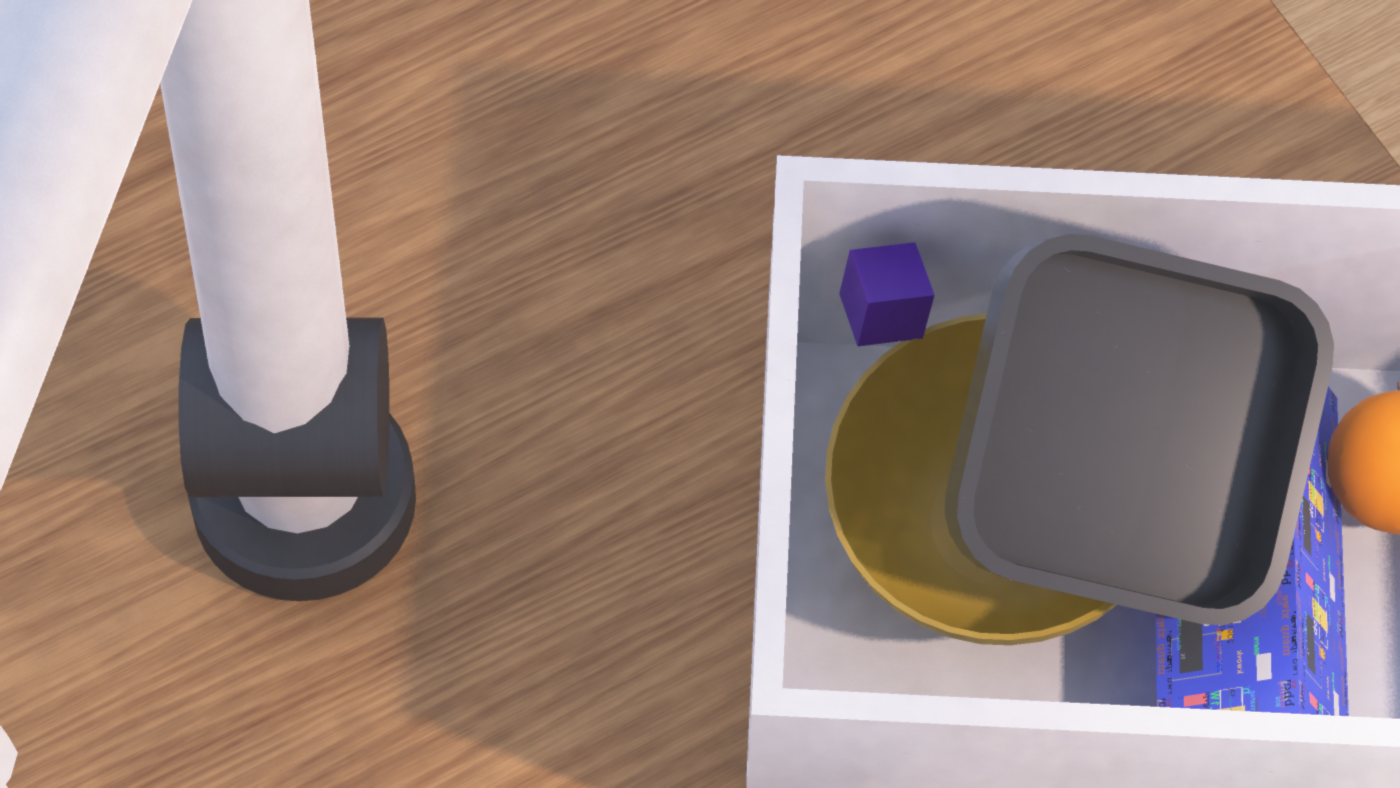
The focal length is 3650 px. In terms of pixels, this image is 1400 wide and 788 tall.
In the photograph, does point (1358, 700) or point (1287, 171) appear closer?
point (1358, 700)

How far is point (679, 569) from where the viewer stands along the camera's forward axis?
189.3cm

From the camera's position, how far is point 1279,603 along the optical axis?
1.777m

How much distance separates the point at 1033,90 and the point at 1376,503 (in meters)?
0.340

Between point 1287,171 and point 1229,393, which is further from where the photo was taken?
point 1287,171

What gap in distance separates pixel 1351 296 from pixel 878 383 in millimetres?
251

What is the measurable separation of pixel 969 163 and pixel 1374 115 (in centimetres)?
99.8

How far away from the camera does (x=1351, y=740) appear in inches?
65.71

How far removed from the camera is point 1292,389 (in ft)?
5.842

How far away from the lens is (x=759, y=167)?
2.006 meters

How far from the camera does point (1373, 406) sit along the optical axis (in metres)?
1.834

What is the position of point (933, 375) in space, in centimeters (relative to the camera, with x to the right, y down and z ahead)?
(12.0, -0.9, 187.2)

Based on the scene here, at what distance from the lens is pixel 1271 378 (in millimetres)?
1785

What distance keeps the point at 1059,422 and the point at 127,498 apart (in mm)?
494

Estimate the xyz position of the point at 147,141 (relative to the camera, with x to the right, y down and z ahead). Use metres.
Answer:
(-0.304, -0.139, 2.010)

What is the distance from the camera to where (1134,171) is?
2008 mm

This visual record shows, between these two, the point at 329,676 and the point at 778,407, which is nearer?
the point at 778,407
